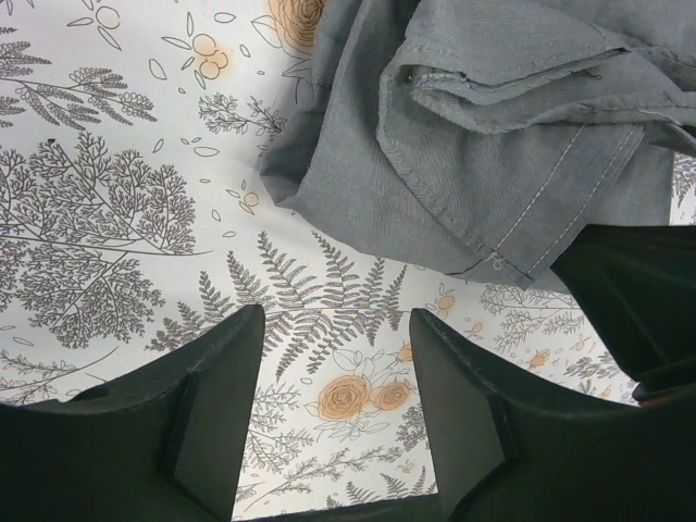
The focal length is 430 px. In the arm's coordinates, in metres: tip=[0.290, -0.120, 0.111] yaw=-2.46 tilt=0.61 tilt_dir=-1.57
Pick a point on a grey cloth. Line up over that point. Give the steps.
Grey cloth: at (545, 135)
Spot straight below the gripper: (268, 233)
Offset right in the picture ~ 0.112 m
Offset up in the picture ~ 0.053 m
Picture right, in the arm's axes = (cos(yaw), sin(yaw)) = (cos(-2.46), sin(-2.46)) = (-0.777, -0.630)
Picture up, in the arm's axes = (-sin(yaw), cos(yaw)) = (0.630, -0.777)
Move = offset right * picture right + offset up * picture up = 0.112 * (-0.777, -0.630) + 0.053 * (0.630, -0.777) = (-0.054, -0.112) m
Target = tip + move = (0.290, -0.120) + (-0.054, -0.112) = (0.236, -0.232) m
Distance to move = sqrt((-0.054)**2 + (-0.112)**2) = 0.124 m
Lined up to begin with (within 0.02 m)? 0.124 >= 0.02, so no
